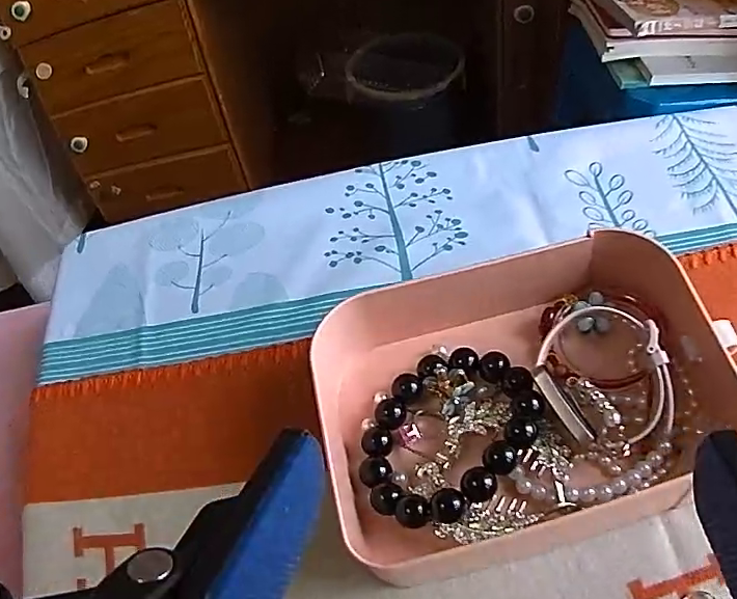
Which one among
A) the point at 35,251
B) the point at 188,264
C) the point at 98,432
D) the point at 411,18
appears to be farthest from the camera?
the point at 411,18

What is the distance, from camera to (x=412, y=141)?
4.031 feet

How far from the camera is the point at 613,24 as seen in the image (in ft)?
2.30

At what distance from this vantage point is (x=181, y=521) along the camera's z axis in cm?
29.5

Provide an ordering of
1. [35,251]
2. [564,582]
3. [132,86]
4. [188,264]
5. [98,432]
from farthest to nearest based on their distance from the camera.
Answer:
[35,251] → [132,86] → [188,264] → [98,432] → [564,582]

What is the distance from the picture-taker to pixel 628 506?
0.23 m

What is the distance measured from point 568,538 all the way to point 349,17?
4.220 ft

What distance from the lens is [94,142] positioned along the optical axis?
1112mm

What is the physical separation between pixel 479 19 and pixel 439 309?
38.51 inches

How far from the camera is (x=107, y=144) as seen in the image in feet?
3.68

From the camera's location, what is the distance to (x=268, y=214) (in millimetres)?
410

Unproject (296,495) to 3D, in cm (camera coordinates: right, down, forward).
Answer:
(-1.4, 3.4, 10.8)

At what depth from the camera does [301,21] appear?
130.8cm

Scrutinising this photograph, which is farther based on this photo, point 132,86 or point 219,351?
point 132,86

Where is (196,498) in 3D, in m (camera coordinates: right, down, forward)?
(-0.089, 0.098, 0.302)

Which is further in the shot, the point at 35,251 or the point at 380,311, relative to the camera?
the point at 35,251

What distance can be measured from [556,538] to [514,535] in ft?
0.10

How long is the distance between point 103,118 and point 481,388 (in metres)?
1.02

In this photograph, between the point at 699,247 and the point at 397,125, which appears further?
the point at 397,125

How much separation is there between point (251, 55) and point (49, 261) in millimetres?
584

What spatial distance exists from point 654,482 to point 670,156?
232mm

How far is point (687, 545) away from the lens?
0.24 metres

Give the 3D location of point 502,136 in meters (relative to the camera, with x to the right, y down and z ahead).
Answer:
(0.251, -0.312, 1.174)
